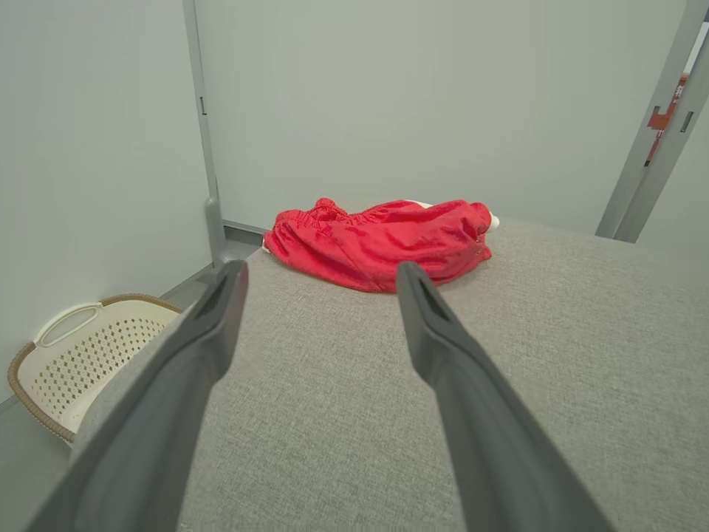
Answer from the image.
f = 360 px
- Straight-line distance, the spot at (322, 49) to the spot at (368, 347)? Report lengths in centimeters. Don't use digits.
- Seventy-three centimetres
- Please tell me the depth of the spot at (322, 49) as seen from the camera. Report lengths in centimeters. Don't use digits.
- Seventy-seven centimetres
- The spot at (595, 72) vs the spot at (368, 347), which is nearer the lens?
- The spot at (368, 347)
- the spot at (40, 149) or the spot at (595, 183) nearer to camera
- The spot at (40, 149)
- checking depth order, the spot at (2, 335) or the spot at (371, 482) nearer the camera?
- The spot at (371, 482)
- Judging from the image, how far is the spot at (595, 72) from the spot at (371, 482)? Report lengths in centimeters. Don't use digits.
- Seventy-seven centimetres
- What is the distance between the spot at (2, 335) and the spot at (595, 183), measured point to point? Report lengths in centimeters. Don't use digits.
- One hundred seven centimetres
